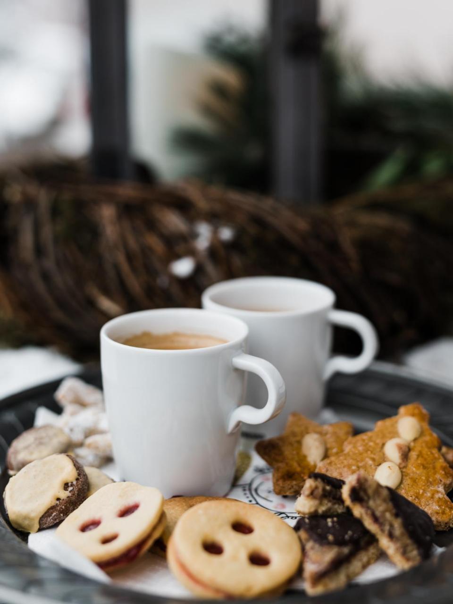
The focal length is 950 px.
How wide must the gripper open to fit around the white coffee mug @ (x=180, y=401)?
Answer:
8.3 cm
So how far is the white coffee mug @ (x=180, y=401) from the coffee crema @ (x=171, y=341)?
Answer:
6.9 cm
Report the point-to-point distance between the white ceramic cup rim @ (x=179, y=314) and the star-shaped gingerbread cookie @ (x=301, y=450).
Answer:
9.6 cm
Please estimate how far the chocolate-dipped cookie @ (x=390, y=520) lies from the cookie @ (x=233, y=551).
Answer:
6.6 cm
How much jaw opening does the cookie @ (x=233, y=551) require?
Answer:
5.4 cm
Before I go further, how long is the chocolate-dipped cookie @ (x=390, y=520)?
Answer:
4.6 cm
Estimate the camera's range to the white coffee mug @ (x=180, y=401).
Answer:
43.3 cm
